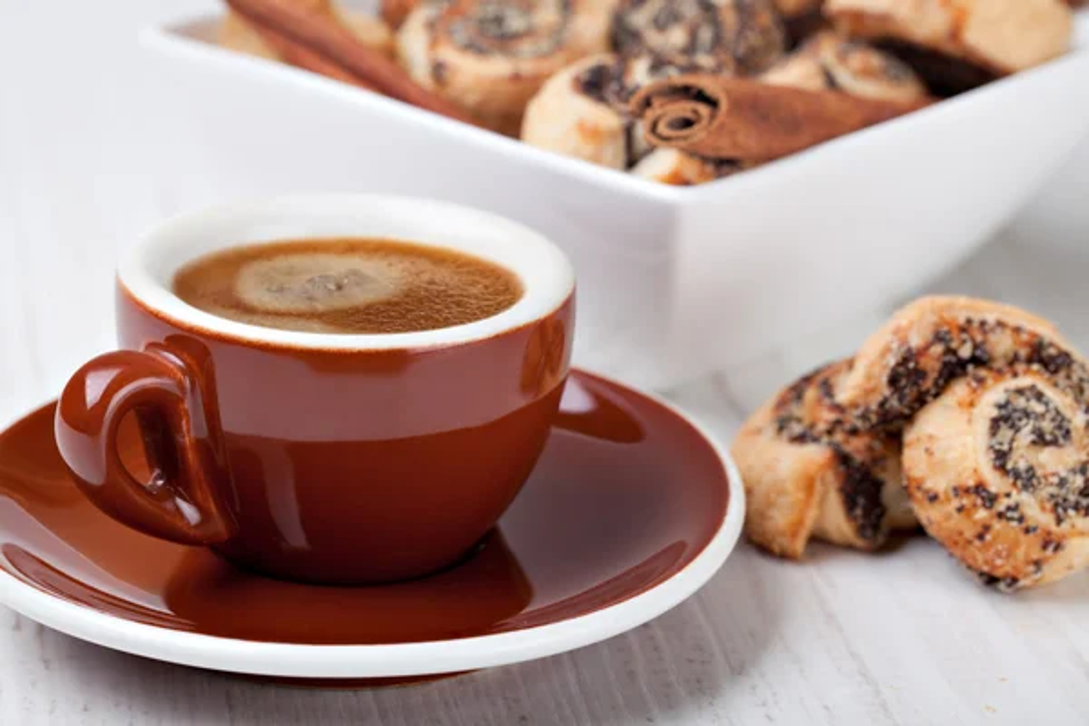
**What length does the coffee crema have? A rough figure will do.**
About 5 cm.

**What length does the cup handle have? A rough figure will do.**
About 3 cm.

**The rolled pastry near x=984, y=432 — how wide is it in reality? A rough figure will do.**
About 3 cm.

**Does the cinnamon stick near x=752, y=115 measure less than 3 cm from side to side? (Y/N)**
Y.

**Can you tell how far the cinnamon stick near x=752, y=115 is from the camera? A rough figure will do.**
About 42 cm.

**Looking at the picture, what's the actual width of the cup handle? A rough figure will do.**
About 2 cm.

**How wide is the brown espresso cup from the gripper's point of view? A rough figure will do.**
About 7 cm.

